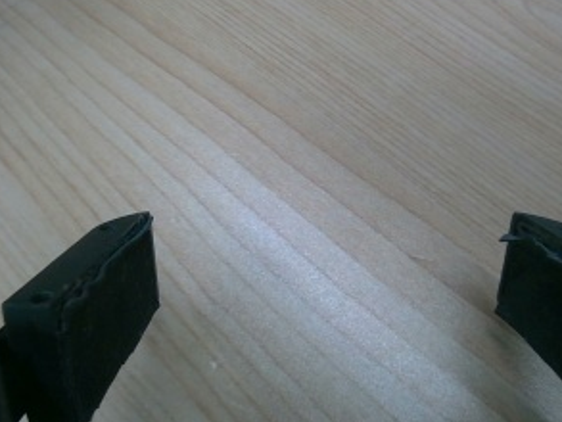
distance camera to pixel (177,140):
141 mm
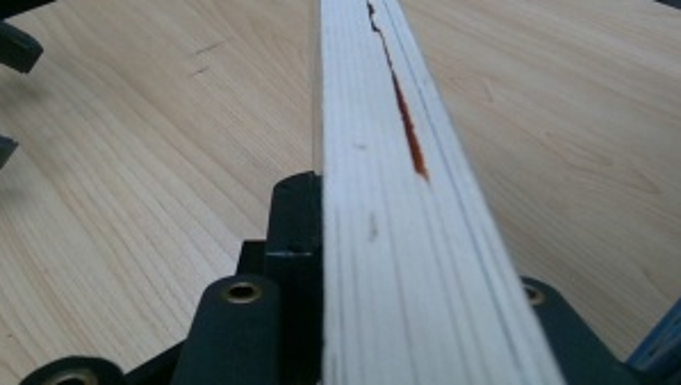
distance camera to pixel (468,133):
283 mm
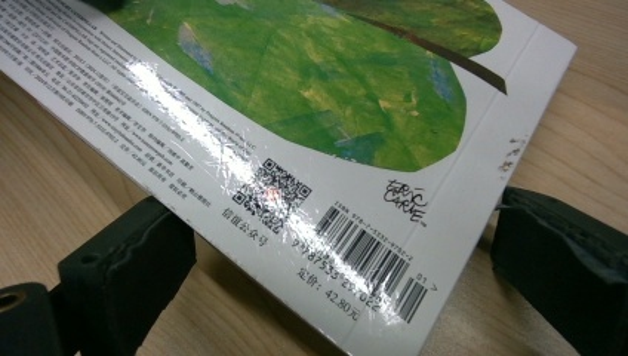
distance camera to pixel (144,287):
66 mm
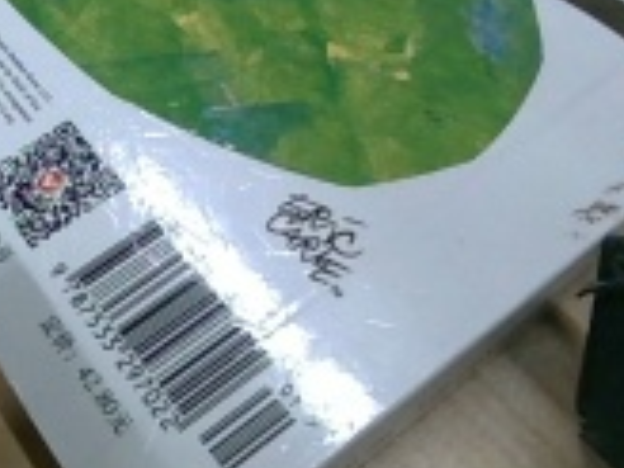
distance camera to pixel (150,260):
91 mm
